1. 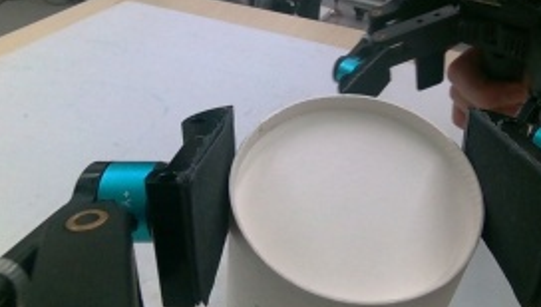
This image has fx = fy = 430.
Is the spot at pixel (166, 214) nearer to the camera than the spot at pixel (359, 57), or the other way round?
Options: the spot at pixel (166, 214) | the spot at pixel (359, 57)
the spot at pixel (166, 214)
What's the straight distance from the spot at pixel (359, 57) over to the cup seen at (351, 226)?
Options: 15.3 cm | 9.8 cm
15.3 cm
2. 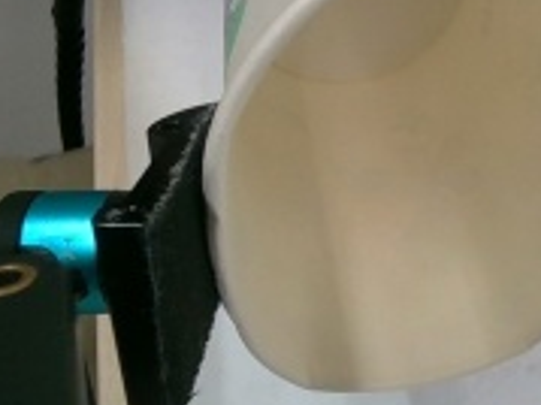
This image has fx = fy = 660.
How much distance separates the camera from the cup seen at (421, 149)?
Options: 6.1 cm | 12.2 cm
12.2 cm
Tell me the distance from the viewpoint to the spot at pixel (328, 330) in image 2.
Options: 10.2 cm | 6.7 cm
10.2 cm
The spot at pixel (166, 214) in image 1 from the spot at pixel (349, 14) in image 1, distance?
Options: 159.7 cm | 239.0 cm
239.0 cm
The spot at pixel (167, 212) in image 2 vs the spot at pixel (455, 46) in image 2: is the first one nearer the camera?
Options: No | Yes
Yes
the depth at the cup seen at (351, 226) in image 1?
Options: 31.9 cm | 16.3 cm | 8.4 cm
8.4 cm
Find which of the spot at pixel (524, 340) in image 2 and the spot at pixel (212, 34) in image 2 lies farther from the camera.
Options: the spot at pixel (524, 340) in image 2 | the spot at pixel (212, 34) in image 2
the spot at pixel (212, 34) in image 2
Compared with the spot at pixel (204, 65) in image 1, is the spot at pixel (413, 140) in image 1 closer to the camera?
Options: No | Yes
Yes
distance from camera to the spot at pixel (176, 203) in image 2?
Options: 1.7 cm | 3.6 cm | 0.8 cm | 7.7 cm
7.7 cm
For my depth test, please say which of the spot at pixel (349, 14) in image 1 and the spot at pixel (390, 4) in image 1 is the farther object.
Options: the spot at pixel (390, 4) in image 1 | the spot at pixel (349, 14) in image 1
the spot at pixel (349, 14) in image 1
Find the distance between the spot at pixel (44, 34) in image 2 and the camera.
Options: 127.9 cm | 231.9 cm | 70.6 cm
127.9 cm
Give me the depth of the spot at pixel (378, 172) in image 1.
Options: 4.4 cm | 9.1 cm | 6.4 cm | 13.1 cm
9.1 cm
